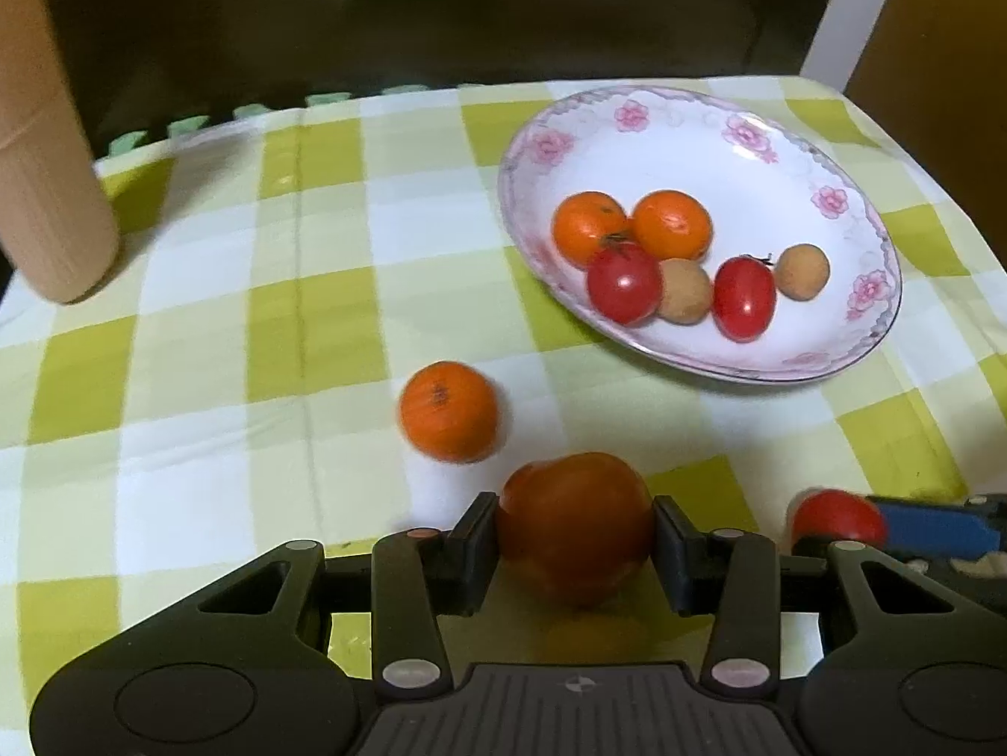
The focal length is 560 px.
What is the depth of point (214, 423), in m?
0.168
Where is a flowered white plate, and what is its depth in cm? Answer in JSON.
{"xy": [837, 179], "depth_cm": 25.3}
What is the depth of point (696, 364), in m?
0.178
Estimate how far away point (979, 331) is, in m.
0.254
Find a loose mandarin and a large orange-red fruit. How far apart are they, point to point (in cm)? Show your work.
Loose mandarin: at (449, 411), depth ~ 16.3 cm
Large orange-red fruit: at (574, 525), depth ~ 12.3 cm
Difference across the image ~ 4.4 cm
Depth difference = 16.3 - 12.3 = 4.0 cm
Distance = sqrt(difference across the image**2 + depth difference**2) = sqrt(4.4**2 + 4.0**2) = 5.9 cm
